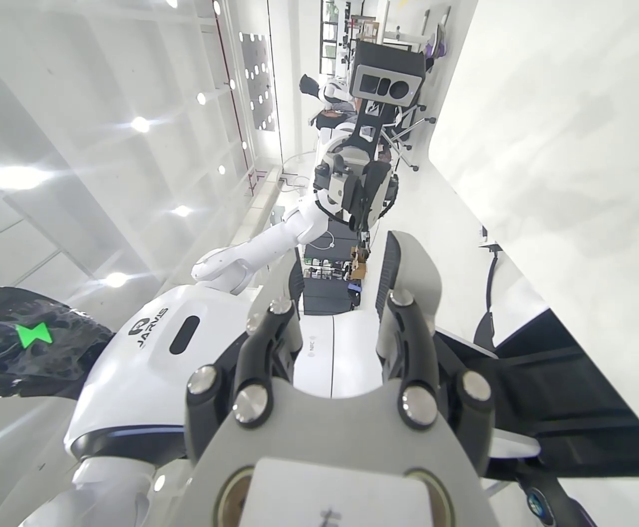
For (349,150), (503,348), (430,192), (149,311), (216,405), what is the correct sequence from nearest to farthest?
(216,405) → (349,150) → (149,311) → (503,348) → (430,192)

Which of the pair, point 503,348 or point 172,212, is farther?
point 172,212

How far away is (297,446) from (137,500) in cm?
49.6

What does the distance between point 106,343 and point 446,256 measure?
188.9cm

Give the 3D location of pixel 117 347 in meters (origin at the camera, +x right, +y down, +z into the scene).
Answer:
(-0.364, 0.165, 0.365)

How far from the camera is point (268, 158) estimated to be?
7.172m

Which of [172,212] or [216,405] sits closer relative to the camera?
[216,405]

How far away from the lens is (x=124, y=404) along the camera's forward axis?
12.65 inches

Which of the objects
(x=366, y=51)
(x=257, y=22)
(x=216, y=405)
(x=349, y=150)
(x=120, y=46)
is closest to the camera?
(x=216, y=405)

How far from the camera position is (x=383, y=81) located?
0.206m

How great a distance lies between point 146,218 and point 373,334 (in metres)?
5.544

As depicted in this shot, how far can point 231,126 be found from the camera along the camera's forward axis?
6036 millimetres

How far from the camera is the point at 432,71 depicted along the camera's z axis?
7.595 ft

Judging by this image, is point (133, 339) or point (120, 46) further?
point (120, 46)

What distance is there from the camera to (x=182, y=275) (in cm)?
515.0

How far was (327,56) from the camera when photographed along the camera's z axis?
519.7 centimetres

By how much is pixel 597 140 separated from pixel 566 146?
0.034 m

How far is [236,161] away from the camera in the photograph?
20.854 feet

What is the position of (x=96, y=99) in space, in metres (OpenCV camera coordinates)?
(-3.851, -2.340, 3.514)

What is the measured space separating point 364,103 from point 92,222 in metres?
5.457

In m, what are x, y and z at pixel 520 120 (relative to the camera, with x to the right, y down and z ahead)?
(0.282, -0.195, 0.345)

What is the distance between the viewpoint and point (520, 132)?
341mm

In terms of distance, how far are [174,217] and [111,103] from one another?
6.886 feet
